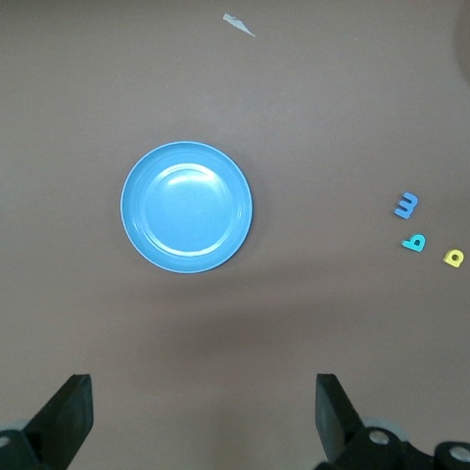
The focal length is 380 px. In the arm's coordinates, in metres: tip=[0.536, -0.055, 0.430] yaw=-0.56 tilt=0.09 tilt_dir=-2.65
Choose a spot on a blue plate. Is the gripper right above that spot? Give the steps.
Blue plate: at (185, 208)
Spot straight below the gripper: (235, 233)
Gap right in the picture ≈ -0.077 m
Gap up in the picture ≈ 0.038 m
Picture right, in the arm's axes = (cos(yaw), sin(yaw)) = (cos(-0.56), sin(-0.56)) = (0.847, -0.531)
Picture up, in the arm's axes = (-sin(yaw), cos(yaw)) = (0.531, 0.847)
Move = gap right * picture right + gap up * picture up = -0.077 * (0.847, -0.531) + 0.038 * (0.531, 0.847) = (-0.045, 0.073) m
Goal = tip + move = (0.536, -0.055) + (-0.045, 0.073) = (0.491, 0.018) m
Length of the move = sqrt((-0.045)^2 + 0.073^2) = 0.086 m
Lined up (within 0.02 m)? 0.086 >= 0.02, so no
